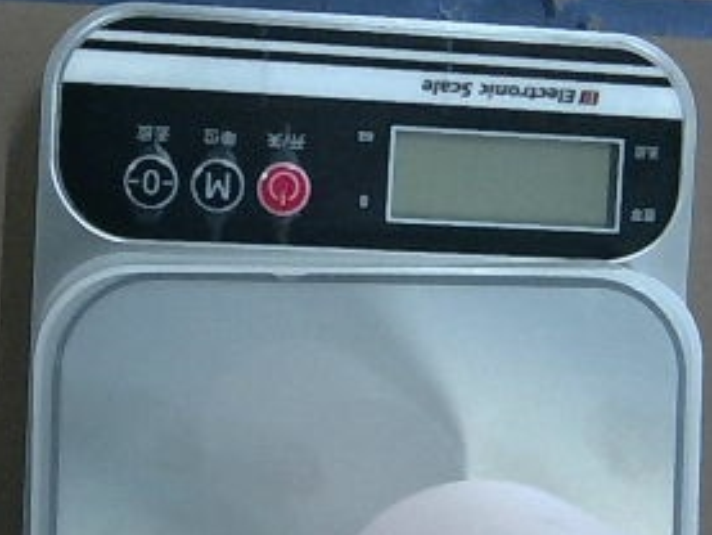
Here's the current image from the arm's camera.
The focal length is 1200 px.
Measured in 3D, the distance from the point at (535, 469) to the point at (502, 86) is 84 mm.
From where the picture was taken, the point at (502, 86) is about 271 mm away.
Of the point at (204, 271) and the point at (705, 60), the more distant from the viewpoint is the point at (705, 60).
